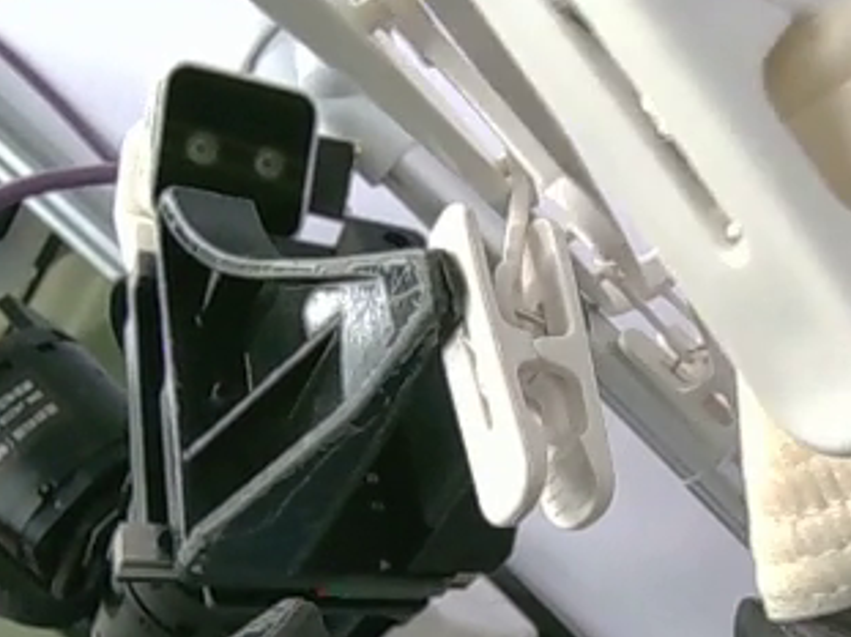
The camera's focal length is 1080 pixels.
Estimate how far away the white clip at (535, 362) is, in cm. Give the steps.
Physical size ≈ 2.2 cm
Edges: (446, 379), (589, 352)
Size in pixels = sqrt((589 - 446)^2 + (379 - 352)^2) = 146 px
Depth = focal length * physical size / size in pixels = 1080 * 2.2 / 146 = 16.3 cm
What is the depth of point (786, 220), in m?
0.088
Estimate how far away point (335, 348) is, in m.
0.191
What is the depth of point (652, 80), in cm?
8.7
